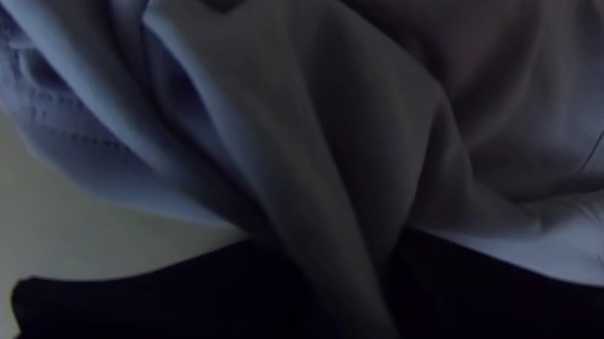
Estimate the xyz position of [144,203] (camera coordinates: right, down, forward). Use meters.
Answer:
(-0.044, 0.010, 0.115)

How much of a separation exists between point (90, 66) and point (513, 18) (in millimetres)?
119

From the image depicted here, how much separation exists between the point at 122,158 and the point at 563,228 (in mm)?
146

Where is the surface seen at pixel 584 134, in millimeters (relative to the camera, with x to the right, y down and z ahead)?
(102, -10, 134)

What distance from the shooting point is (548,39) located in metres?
0.122

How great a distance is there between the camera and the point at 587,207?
0.138 meters

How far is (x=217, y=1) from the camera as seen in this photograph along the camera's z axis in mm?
103

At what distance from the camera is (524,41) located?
0.390 feet

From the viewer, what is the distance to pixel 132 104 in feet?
0.307

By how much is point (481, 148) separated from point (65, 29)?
122mm

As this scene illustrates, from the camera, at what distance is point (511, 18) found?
0.382 ft

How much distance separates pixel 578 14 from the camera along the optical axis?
0.127 m

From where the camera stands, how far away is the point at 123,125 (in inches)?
3.69

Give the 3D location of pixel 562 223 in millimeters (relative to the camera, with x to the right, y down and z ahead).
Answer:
(93, 22, 136)

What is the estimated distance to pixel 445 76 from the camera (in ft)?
0.393

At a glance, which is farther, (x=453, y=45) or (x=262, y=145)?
(x=453, y=45)

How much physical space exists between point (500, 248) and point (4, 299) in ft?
0.551

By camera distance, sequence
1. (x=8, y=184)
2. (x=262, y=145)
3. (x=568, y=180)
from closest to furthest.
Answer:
(x=262, y=145) < (x=8, y=184) < (x=568, y=180)

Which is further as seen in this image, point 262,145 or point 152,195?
point 152,195

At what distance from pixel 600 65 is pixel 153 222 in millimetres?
161

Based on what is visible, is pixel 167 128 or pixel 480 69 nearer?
pixel 167 128

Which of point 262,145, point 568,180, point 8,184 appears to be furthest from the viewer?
point 568,180

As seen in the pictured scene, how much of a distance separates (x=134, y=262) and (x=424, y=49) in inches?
4.17
